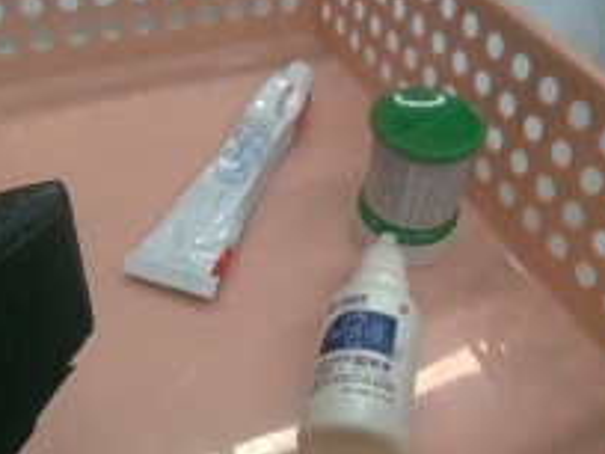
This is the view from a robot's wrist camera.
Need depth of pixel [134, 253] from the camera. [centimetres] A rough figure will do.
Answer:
23 cm
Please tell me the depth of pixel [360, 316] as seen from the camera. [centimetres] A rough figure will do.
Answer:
19 cm
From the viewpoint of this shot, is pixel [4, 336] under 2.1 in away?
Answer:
No
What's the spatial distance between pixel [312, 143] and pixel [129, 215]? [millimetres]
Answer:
85 mm
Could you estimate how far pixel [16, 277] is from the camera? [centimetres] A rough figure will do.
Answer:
7 cm
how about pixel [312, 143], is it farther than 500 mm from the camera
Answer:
No
